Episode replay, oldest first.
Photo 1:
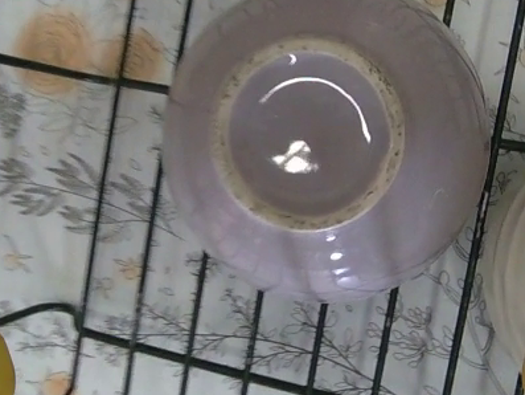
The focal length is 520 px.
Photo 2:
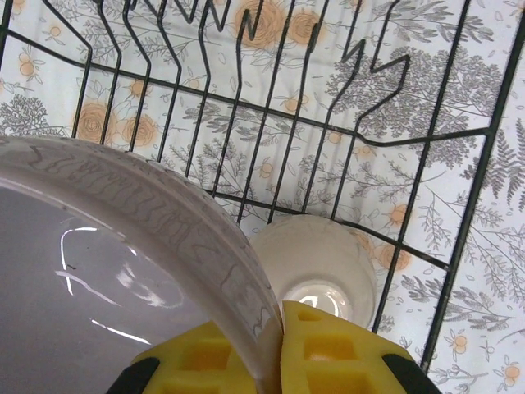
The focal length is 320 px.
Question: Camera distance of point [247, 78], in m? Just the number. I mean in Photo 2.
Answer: 0.285

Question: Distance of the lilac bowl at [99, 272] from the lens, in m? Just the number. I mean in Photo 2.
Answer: 0.122

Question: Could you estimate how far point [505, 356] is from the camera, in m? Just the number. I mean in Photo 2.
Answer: 0.300

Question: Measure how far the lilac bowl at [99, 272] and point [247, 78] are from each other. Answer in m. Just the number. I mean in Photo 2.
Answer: 0.216

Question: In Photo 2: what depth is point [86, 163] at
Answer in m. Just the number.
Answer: 0.065

